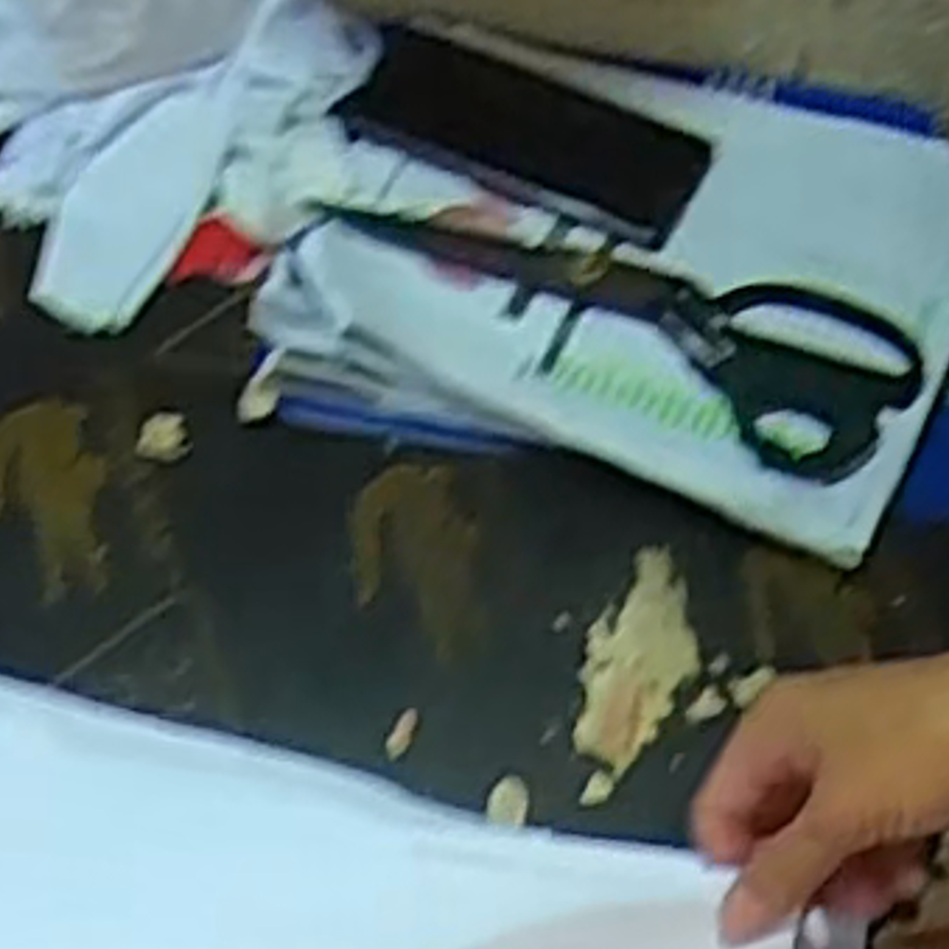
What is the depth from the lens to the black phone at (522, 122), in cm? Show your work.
Edges: (368, 75), (691, 200)
Physical span across the line of sight ≈ 16.8 cm
Apparent span = √((691 − 368)² + (200 − 75)²) = 346 px
Focal length ≈ 1630 px
Depth = focal length × physical span / apparent span = 1630 × 16.8 / 346 = 79.1 cm
